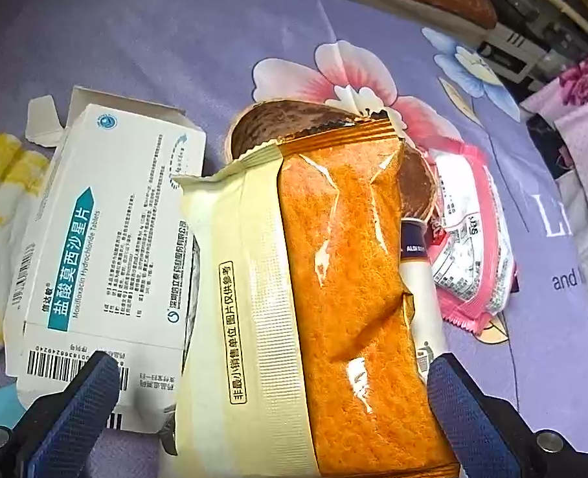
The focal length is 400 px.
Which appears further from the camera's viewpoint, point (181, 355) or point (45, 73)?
point (45, 73)

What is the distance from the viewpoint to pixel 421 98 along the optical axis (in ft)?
0.959

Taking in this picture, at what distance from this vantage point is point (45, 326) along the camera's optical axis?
0.116m

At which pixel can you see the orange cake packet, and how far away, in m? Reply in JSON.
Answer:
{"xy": [315, 309], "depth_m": 0.117}

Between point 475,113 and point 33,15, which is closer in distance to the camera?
point 33,15

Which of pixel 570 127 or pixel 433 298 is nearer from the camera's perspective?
pixel 433 298

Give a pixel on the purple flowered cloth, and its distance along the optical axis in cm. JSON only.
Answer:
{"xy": [166, 43], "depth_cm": 23.2}

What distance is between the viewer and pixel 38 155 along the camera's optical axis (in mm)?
158

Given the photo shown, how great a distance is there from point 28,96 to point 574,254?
0.404 meters

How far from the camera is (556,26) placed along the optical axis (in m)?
1.152

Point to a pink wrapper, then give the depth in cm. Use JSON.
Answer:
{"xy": [470, 231], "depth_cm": 20.2}

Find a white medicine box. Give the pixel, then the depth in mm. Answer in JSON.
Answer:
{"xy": [107, 244], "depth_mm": 139}

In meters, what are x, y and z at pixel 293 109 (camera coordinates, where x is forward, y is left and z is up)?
(0.200, 0.000, 0.068)

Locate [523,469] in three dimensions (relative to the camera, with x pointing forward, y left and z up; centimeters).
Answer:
(5.8, -4.5, -4.4)

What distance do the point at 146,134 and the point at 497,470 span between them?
0.179m

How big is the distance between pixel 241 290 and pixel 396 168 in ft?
0.208

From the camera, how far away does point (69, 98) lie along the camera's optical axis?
0.190 m

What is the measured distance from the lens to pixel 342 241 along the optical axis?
0.399 feet

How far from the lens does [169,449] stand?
118 millimetres

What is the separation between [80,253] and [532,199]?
31.5 cm

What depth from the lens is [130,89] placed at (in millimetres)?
206
